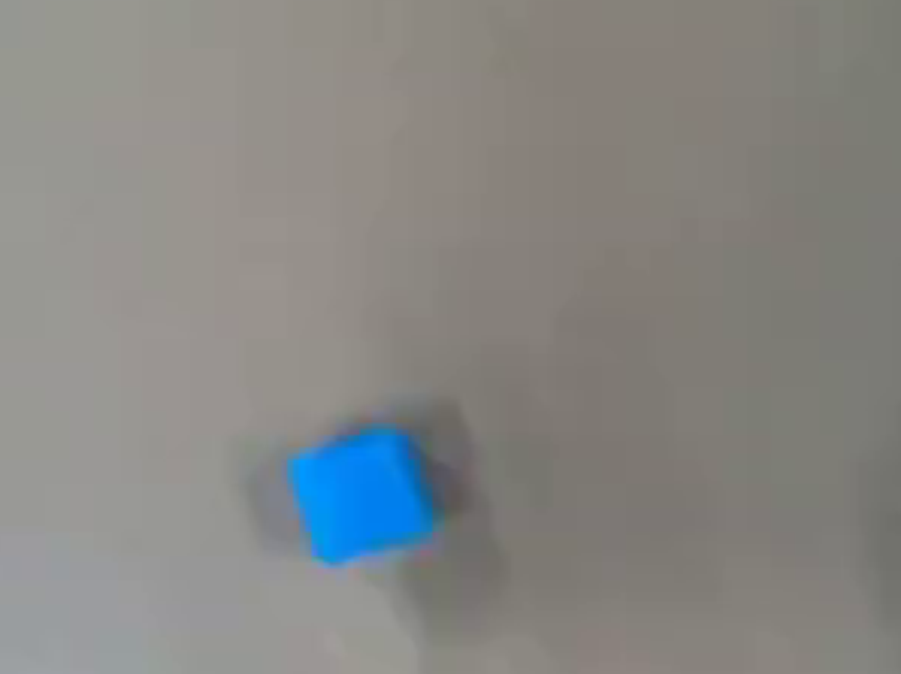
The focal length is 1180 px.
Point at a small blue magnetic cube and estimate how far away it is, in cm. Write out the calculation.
Pixel: (361, 491)
Edges: (300, 515), (421, 475)
Apparent size = √((421 - 300)² + (515 - 475)²) = 127 px
Actual size ≈ 2.3 cm
Depth = focal length · actual size / apparent size = 1180 · 2.3 / 127 = 21.4 cm
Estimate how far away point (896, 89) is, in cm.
21.2
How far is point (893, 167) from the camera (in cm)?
21.2
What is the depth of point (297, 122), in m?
0.222
